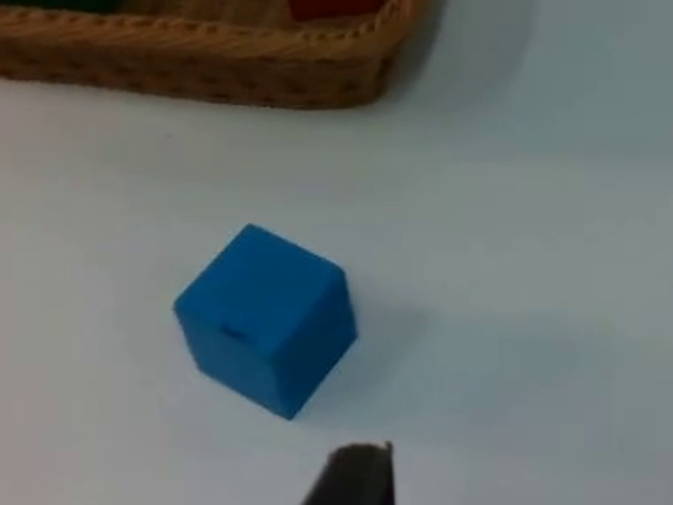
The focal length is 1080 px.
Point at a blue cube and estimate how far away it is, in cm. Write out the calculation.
Position in the image: (265, 314)
Edge pixels: (205, 268), (332, 367)
Apparent size = sqrt((332 - 205)^2 + (367 - 268)^2) = 161 px
True size ≈ 6.6 cm
Depth = focal length * true size / apparent size = 1080 * 6.6 / 161 = 44.3 cm
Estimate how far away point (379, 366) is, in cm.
45.8
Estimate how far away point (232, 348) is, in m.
0.424
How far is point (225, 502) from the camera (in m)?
0.423
